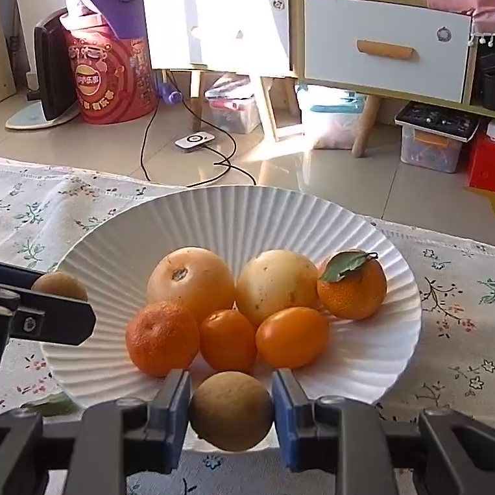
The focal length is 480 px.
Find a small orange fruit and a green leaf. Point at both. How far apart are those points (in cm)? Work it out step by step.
Small orange fruit: at (163, 339), depth ≈ 22.8 cm
Green leaf: at (343, 263), depth ≈ 24.3 cm
Gap in the image plane ≈ 9.7 cm
Depth gap = 24.3 - 22.8 = 1.5 cm
Distance = √(gap in the image plane² + depth gap²) = √(9.7² + 1.5²) = 9.8 cm
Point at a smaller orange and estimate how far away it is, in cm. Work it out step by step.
Position in the image: (228, 333)
Edges: (200, 341), (255, 341)
Size in the image = 255 - 200 = 55 px
True size ≈ 2.8 cm
Distance from the camera = focal length · true size / size in the image = 480 · 2.8 / 55 = 24.4 cm
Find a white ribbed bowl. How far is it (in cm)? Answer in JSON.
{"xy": [239, 222], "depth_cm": 33.2}
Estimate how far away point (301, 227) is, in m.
0.321
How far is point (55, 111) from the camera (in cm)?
136.6
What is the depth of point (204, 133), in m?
1.233
